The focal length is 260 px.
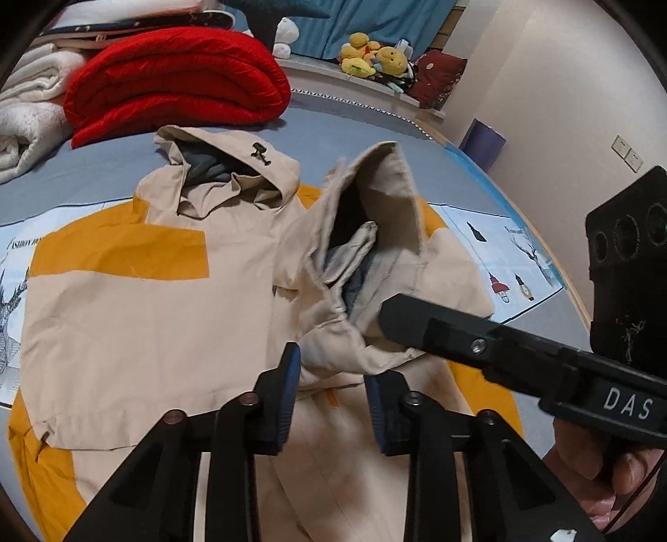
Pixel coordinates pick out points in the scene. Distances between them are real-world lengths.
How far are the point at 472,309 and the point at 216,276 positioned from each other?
261 millimetres

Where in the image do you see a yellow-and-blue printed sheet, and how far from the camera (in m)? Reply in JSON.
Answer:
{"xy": [513, 246], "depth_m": 0.613}

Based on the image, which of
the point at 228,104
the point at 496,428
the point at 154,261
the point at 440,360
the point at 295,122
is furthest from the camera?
the point at 295,122

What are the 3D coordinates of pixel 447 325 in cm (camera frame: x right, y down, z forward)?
(4.2, 1.5, 8.6)

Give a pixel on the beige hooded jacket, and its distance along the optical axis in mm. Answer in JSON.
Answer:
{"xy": [149, 300], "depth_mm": 204}

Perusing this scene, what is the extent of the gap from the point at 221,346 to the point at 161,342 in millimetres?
58

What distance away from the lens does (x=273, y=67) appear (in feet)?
1.311

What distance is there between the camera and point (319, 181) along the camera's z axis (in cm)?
45.0

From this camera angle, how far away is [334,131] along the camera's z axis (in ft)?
2.122

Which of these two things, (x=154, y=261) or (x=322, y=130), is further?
(x=322, y=130)

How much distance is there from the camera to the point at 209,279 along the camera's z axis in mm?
243

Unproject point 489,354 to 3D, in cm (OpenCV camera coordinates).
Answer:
(5.4, 2.4, 7.2)

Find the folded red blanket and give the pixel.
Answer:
[174, 83]

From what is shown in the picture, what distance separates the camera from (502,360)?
0.066 metres

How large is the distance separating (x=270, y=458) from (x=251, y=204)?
30.8cm

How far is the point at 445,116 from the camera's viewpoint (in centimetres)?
108.5

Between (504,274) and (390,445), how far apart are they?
0.577 m

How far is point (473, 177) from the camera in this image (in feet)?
2.789

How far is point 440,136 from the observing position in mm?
968

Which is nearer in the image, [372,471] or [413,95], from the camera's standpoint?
[372,471]

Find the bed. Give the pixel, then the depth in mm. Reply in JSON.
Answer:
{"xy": [374, 125], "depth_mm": 836}
